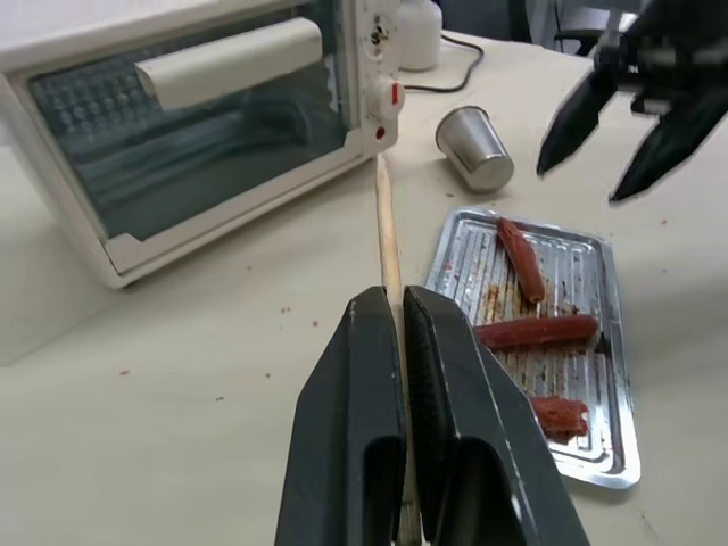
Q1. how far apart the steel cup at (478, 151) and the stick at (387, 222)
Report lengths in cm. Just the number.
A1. 32.4

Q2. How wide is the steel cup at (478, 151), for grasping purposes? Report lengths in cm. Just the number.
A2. 5.3

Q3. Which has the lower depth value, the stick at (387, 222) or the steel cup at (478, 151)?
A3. stick

